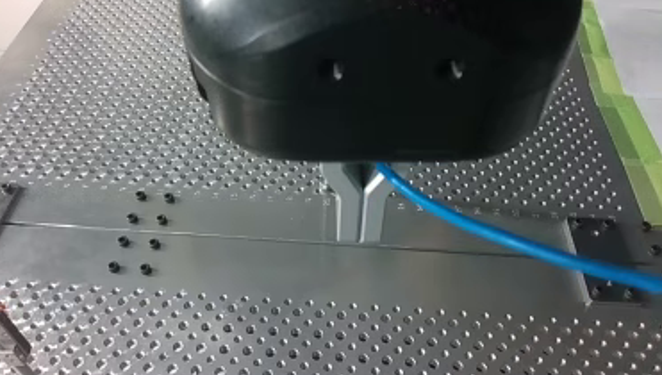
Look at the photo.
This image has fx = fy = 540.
When you look at this photo, can you tell me which of the two, pixel (11, 372) or pixel (620, 286), is positioned farther away from the camera that took it? Answer: pixel (620, 286)
How far does pixel (307, 213) lie from the point of view of this shot, in meters? No need to be exact. Leave out the unit. Answer: 0.57
Camera distance of pixel (177, 25), in meters? No need to be exact. Leave out the unit. Answer: 0.79
Depth reading at pixel (245, 295), in meters? No need to be exact. Leave out the unit. Answer: 0.50
Tell me how far into the scene pixel (127, 361) sits, measured from the camera. In meters, please. No need to be exact. Leave out the unit. Answer: 0.45
what depth is pixel (323, 316) at
In meters, please. No need to be exact. Leave out the unit. Answer: 0.49
